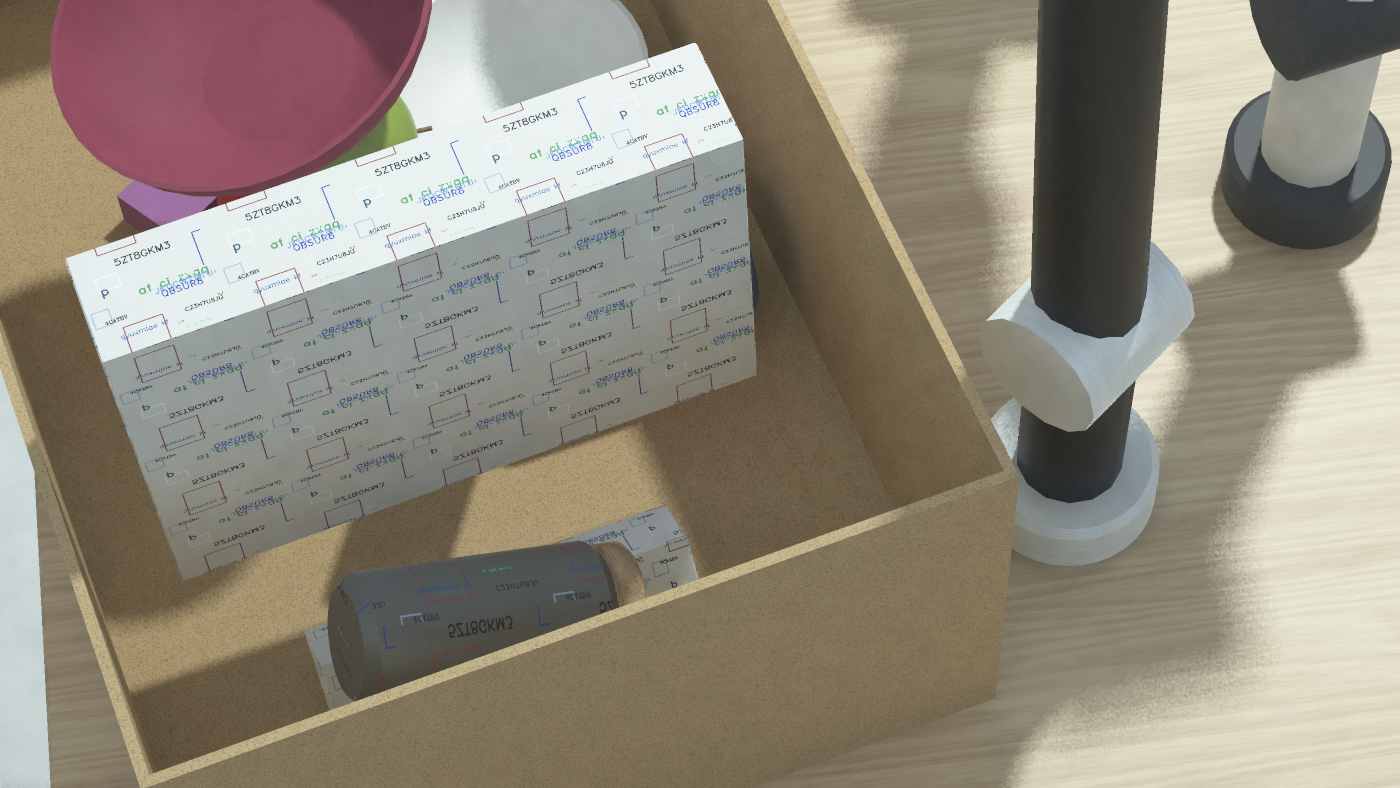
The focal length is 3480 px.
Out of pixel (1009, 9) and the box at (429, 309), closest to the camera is the box at (429, 309).
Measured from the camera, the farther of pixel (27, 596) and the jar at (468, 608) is pixel (27, 596).
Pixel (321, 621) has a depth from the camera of 1.74 m.
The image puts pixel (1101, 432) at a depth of 1.67 m.
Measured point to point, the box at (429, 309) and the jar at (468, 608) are 0.15 m apart.
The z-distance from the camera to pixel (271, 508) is 1.61 m.
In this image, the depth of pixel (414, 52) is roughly 1.63 m.
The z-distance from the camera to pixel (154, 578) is 1.75 m.
